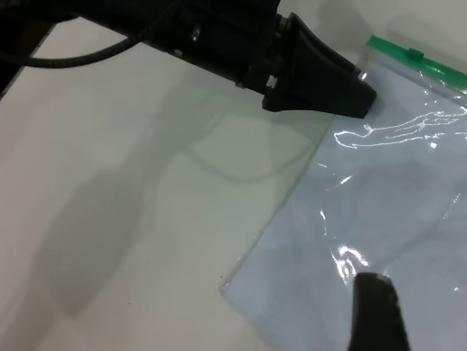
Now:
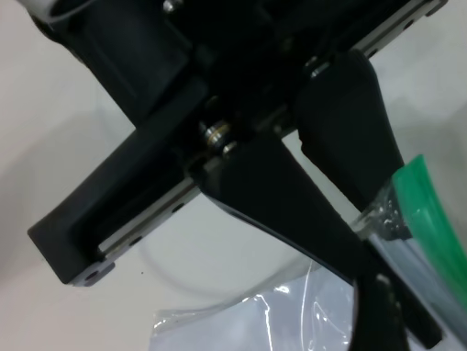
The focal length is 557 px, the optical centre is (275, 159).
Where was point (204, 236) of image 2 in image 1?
[254, 230]
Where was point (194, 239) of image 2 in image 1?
[247, 235]
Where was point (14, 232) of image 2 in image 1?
[92, 291]
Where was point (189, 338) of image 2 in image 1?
[271, 293]
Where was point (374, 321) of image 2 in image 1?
on the gripper
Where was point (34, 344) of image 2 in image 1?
out of view
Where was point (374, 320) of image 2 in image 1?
on the gripper
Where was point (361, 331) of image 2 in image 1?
on the gripper
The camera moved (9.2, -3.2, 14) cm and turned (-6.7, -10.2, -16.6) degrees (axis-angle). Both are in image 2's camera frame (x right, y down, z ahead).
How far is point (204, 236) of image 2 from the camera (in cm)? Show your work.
In image 1: (254, 230)
Lens distortion: small
Without the rotation = (254, 230) rotated by (6.7, 10.2, 16.6) degrees = (342, 171)
Disparity in x = 342 - 204 = 138 px
Pixels from centre = 342 - 275 = 67 px
Depth = (focal length * move right - pixels from centre * move ahead) / disparity = (557 * 9.2 - 67 * 14) / 138 = (5124.4 - 938) / 138 = 4186.4 / 138 = 30.3 cm
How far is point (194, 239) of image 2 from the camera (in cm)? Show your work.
In image 1: (247, 235)
Lens distortion: small
Without the rotation = (247, 235) rotated by (6.7, 10.2, 16.6) degrees = (334, 174)
Disparity in x = 334 - 194 = 140 px
Pixels from centre = 334 - 275 = 59 px
Depth = (focal length * move right - pixels from centre * move ahead) / disparity = (557 * 9.2 - 59 * 14) / 140 = (5124.4 - 826) / 140 = 4298.4 / 140 = 30.7 cm
